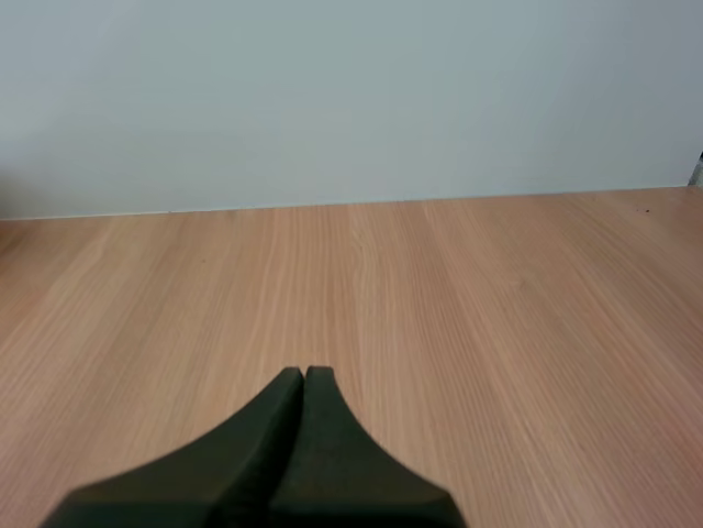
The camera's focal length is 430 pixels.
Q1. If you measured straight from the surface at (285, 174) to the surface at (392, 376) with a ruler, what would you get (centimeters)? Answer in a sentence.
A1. The segment joining the surface at (285, 174) and the surface at (392, 376) has a length of 27.0 centimeters.

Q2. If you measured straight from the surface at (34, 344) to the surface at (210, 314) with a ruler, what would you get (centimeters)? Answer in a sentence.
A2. The segment joining the surface at (34, 344) and the surface at (210, 314) has a length of 12.8 centimeters.

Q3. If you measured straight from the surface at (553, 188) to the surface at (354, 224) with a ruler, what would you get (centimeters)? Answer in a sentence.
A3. The segment joining the surface at (553, 188) and the surface at (354, 224) has a length of 23.9 centimeters.

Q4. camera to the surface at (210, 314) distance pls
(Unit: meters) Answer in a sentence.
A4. The z-distance from the camera to the surface at (210, 314) is 0.338 meters.

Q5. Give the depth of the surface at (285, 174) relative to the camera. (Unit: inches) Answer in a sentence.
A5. The range from the camera to the surface at (285, 174) is 18.2 inches.

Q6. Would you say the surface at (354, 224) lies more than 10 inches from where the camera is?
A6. Yes

